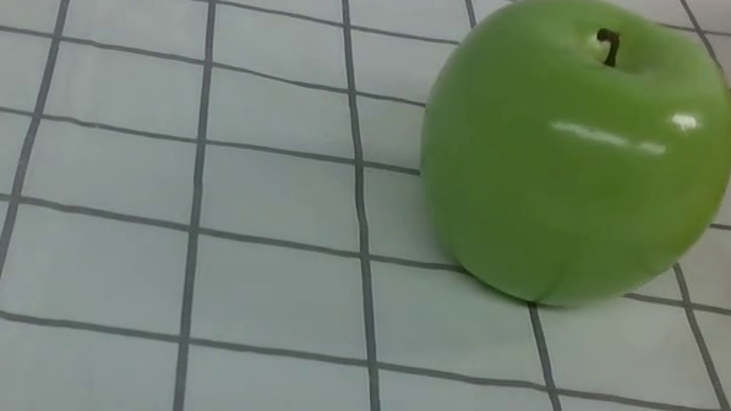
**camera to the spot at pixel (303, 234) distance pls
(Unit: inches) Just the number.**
12.0

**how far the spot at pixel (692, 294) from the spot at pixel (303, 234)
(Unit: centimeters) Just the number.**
11.6

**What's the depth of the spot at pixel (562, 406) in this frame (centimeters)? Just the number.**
28.2

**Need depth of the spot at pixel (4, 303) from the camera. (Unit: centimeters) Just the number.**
25.7

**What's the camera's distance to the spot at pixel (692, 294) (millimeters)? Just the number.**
332

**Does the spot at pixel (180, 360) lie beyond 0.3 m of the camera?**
No.

